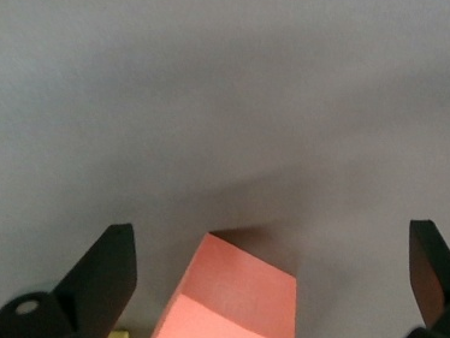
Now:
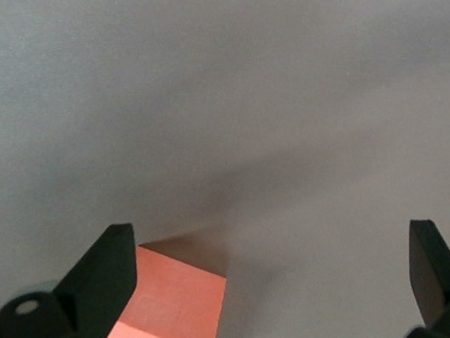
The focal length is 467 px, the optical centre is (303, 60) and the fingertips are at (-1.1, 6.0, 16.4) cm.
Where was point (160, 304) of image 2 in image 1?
[236, 292]
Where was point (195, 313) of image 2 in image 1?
[271, 307]
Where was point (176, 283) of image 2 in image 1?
[249, 274]
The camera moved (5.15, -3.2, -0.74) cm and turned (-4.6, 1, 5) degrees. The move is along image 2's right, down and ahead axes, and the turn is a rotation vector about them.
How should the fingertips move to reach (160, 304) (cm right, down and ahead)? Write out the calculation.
Match in image 1: (236, 292)
Lens distortion: small
Without the rotation = (236, 292) rotated by (4.6, -1, -5) degrees = (248, 253)
Parallax in x = 248 - 160 = 88 px
Pixels from centre = 248 - 303 = -55 px
Depth = (focal length * move right - pixels from centre * move ahead) / parallax = (467 * 5.15 - (-55) * (-0.74)) / 88 = (2405.05 - 40.7) / 88 = 2364.35 / 88 = 26.9 cm
Right of the camera ≈ -8.4 cm
Down from the camera ≈ 14.2 cm
From the fingertips = (right, down, depth) - fingertips = (-8.4, 14.2, 26.9) - (-1.1, 6.0, 16.4) = (-7.3, 8.2, 10.5) cm
Is that point where the fingertips would close? no
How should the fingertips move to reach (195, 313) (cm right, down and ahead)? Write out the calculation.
Match in image 1: (271, 307)
Lens distortion: small
Without the rotation = (271, 307) rotated by (4.6, -1, -5) degrees = (283, 263)
Parallax in x = 283 - 195 = 88 px
Pixels from centre = 283 - 303 = -20 px
Depth = (focal length * move right - pixels from centre * move ahead) / parallax = (467 * 5.15 - (-20) * (-0.74)) / 88 = (2405.05 - 14.8) / 88 = 2390.25 / 88 = 27.2 cm
Right of the camera = (x - centre x) * depth / focal length = (195 - 303) * 27.2 / 467 = -6.3 cm
Down from the camera = (y - centre y) * depth / focal length = (313 - 60) * 27.2 / 467 = 14.7 cm
From the fingertips = (right, down, depth) - fingertips = (-6.3, 14.7, 27.2) - (-1.1, 6.0, 16.4) = (-5.2, 8.7, 10.8) cm
Is that point where the fingertips would close? no
